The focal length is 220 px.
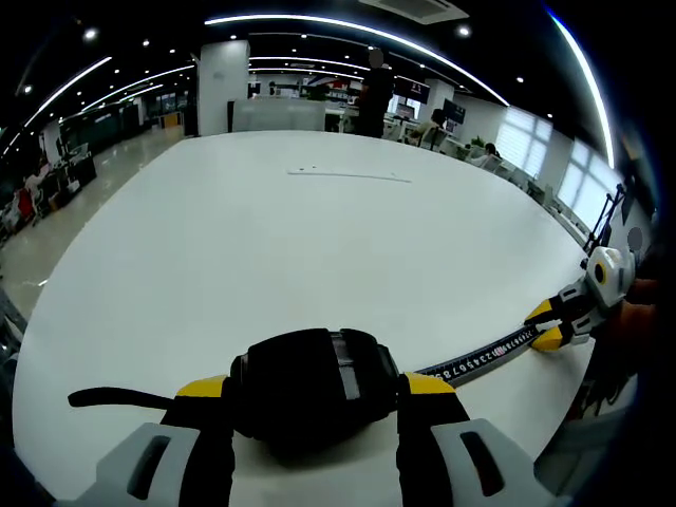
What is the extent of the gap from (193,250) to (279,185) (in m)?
0.21

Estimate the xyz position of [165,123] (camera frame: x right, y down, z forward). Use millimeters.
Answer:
(-4084, -3627, 3660)

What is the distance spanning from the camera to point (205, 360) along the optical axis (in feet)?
0.48

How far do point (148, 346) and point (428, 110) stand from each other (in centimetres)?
578.5

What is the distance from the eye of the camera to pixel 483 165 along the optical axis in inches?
97.62

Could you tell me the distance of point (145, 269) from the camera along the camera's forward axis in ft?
0.65

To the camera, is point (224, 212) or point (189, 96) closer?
point (224, 212)

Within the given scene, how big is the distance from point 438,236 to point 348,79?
6.27 meters

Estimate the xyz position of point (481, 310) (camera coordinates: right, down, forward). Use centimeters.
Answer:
(18.8, 5.4, 22.0)

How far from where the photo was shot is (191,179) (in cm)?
38.4

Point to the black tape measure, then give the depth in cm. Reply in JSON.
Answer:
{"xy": [315, 389], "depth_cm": 7.2}

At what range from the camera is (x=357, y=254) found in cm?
26.4

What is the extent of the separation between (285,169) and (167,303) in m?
0.37

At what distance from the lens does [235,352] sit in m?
0.16

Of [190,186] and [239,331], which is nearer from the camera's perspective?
[239,331]

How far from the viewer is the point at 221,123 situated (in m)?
3.83

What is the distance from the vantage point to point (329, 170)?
47.2 cm

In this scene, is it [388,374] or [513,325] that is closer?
[388,374]
